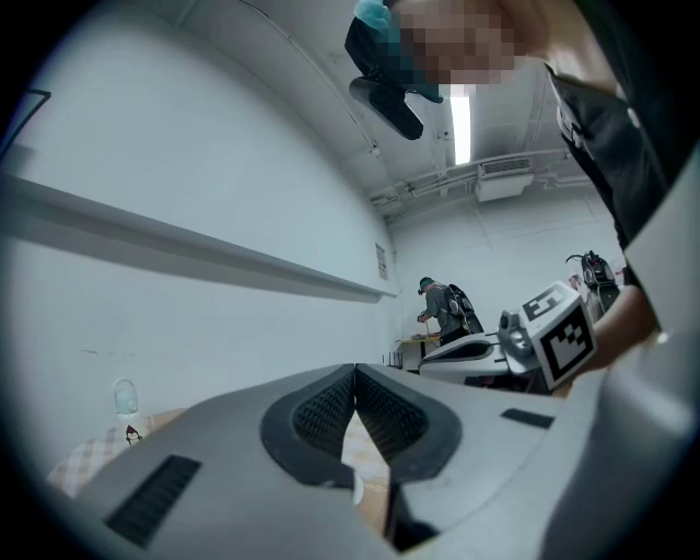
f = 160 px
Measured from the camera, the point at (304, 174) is 119.6cm away.
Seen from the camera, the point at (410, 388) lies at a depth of 6.9cm.
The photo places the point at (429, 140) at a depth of 165.0cm.
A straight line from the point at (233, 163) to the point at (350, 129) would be 148.3cm long.
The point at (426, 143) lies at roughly 169.9cm from the camera.
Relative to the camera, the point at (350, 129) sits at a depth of 147.5cm.
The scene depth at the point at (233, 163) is 66.6cm.
